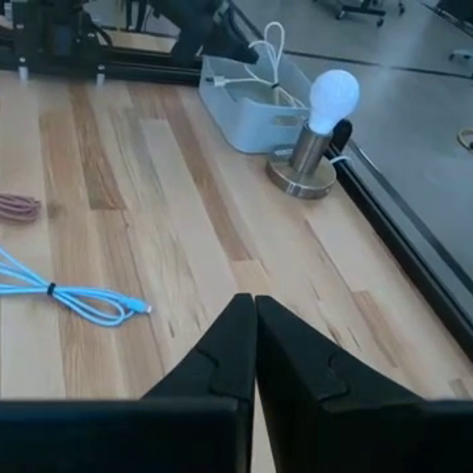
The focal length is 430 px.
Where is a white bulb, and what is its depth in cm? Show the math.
Pixel: (334, 92)
Edges: (332, 131), (336, 69)
Apparent size = sqrt((336 - 332)^2 + (131 - 69)^2) = 62 px
Physical size ≈ 7.2 cm
Distance = focal length * physical size / apparent size = 430 * 7.2 / 62 = 49.9 cm
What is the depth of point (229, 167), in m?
0.579
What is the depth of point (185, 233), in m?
0.470
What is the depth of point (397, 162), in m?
2.672
